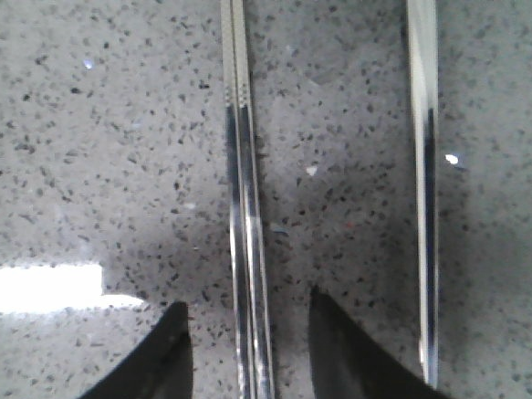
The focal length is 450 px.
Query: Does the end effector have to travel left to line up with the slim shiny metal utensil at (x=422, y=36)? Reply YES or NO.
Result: NO
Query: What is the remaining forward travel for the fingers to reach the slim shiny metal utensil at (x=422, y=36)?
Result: 55 millimetres
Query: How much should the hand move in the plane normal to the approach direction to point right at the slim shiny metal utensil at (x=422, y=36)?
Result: 53 millimetres right, 72 millimetres up
